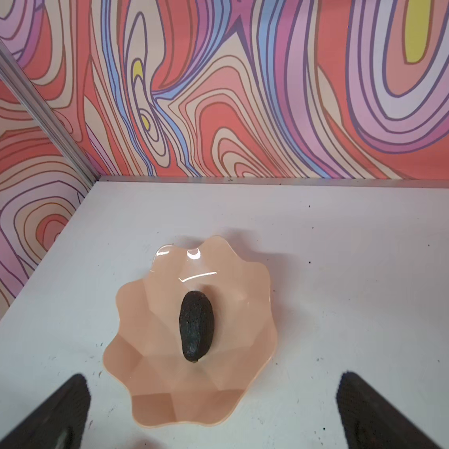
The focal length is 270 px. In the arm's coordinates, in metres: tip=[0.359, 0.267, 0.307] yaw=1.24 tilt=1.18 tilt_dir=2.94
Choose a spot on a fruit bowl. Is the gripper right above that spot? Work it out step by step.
Fruit bowl: pixel (181, 391)
Spot straight below the gripper: (283, 444)
Offset right in the picture ≈ -0.123 m
Offset up in the picture ≈ 0.055 m
Picture right, in the arm's axes = (cos(yaw), sin(yaw)) = (cos(1.24), sin(1.24)) = (0.325, 0.946)
Picture up, in the arm's axes = (-sin(yaw), cos(yaw)) = (-0.946, 0.325)
Move = offset right * picture right + offset up * picture up = -0.123 * (0.325, 0.946) + 0.055 * (-0.946, 0.325) = (-0.092, -0.098) m
New position = tip + move = (0.359, 0.267) + (-0.092, -0.098) = (0.267, 0.169) m
Length of the move = sqrt((-0.092)^2 + (-0.098)^2) = 0.134 m
Lined up (within 0.02 m)? 0.134 >= 0.02, so no
